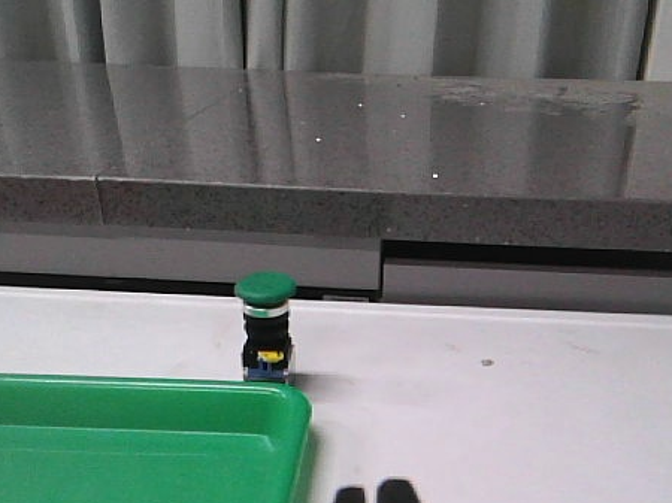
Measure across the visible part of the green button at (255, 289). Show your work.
Physical size ~ 3.6 cm
Endpoints: (235, 289), (294, 289)
Size in pixels = 294 - 235 = 59 px
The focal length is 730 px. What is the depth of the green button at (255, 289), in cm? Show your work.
Distance from the camera = focal length * physical size / size in pixels = 730 * 3.6 / 59 = 44.5 cm
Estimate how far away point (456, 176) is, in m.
0.604
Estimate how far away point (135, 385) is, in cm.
44.0
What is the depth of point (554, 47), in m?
1.103
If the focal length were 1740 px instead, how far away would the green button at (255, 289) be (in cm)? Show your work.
Distance from the camera = focal length * physical size / size in pixels = 1740 * 3.6 / 59 = 106.2 cm
